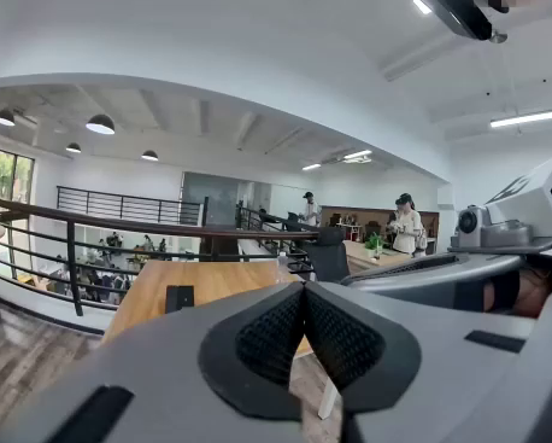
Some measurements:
camera to the wooden table @ x=211, y=287 distance pls Answer: 0.99 m
How much distance separates the camera from pixel x=219, y=115? Answer: 3.88 m
Estimate depth: pixel x=151, y=215. Answer: 5.02 m
What depth does the camera see pixel x=206, y=94 at? Answer: 1.16 m
